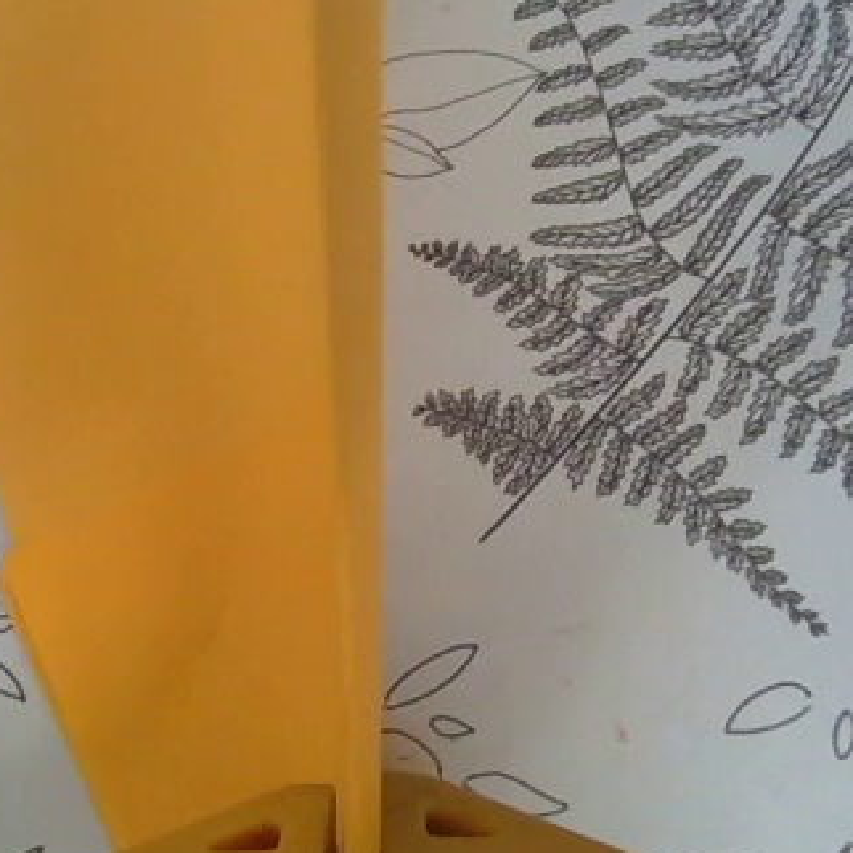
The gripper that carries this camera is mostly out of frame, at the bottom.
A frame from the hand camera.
### Which side of the fingers is the orange-yellow paper sheet at (107, 11) on, and how far over?
left by 2.8 cm

### Should the arm shift up or down, in the image from its camera, to be aimed at the orange-yellow paper sheet at (107, 11)?
up

### gripper pushed 3.1 cm where it points... still short of the orange-yellow paper sheet at (107, 11)?
yes

